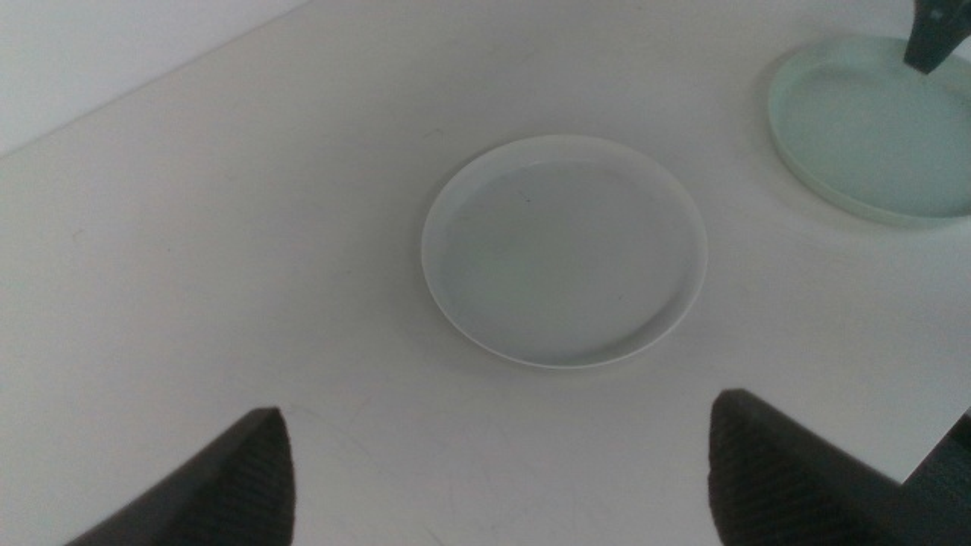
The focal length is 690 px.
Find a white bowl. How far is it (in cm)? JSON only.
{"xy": [565, 249], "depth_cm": 46.9}
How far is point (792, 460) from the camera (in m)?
0.091
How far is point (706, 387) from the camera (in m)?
0.417
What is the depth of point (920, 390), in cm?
40.9
